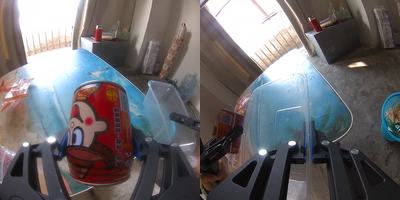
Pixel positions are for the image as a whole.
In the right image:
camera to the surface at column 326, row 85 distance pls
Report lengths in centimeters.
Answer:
Around 23.0 cm.
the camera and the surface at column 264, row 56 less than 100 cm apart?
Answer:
no
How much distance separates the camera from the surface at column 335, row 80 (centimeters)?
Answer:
I'd estimate 84.7 cm.
